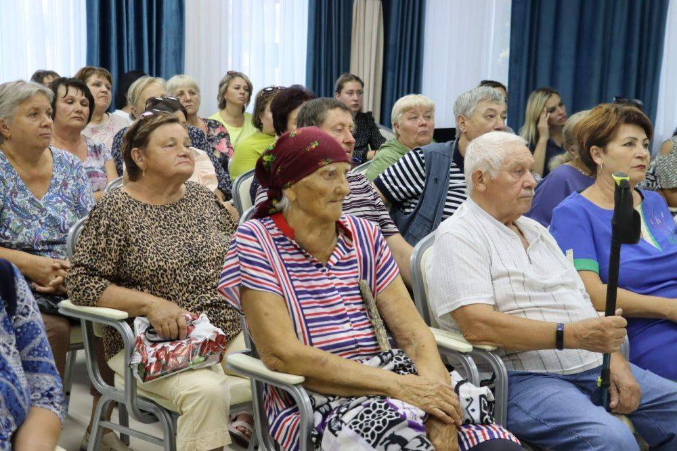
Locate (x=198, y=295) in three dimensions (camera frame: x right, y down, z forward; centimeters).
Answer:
(-46, 23, 248)

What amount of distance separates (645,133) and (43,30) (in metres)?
4.50

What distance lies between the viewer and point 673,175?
463 cm

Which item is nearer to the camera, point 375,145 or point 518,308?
point 518,308

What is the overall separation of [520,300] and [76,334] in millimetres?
1614

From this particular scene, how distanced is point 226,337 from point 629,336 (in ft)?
4.47

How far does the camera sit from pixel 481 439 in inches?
69.8

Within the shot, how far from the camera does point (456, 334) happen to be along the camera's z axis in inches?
86.5

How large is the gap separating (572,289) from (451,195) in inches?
37.9

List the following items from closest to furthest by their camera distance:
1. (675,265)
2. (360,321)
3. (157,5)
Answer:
(360,321) → (675,265) → (157,5)

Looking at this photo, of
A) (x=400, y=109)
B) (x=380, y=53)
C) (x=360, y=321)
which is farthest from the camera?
(x=380, y=53)

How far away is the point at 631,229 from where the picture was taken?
6.75ft

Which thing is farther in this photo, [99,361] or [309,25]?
[309,25]

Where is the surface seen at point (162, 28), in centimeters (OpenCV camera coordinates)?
(-142, -158, 605)

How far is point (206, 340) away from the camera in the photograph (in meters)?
2.25

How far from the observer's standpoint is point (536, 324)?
2092mm

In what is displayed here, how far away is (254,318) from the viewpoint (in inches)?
72.1

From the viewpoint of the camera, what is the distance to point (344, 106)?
9.68 feet

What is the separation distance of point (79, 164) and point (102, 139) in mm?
1694

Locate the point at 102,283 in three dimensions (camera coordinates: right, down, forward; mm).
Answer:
(-734, 180, 2342)

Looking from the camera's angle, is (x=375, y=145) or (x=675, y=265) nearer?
(x=675, y=265)

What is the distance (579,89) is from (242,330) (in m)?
6.24

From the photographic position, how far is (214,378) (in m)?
2.23
